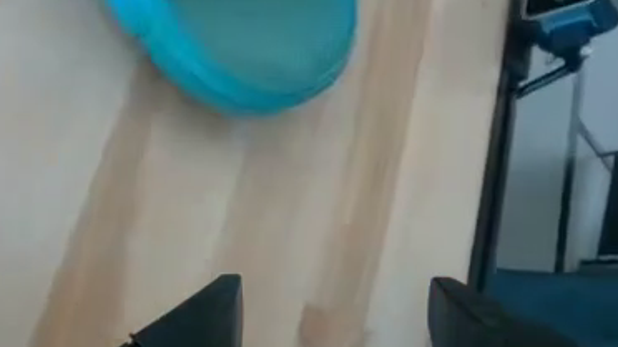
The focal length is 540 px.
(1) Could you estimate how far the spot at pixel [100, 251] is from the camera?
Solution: About 15.0 cm from the camera.
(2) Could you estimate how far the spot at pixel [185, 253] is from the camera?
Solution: About 16.7 cm from the camera.
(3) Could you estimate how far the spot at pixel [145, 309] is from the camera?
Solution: About 15.6 cm from the camera.
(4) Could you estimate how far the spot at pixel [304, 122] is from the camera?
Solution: About 20.8 cm from the camera.
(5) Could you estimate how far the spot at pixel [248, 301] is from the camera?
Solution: About 18.0 cm from the camera.
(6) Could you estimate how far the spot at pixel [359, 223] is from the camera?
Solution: About 22.0 cm from the camera.
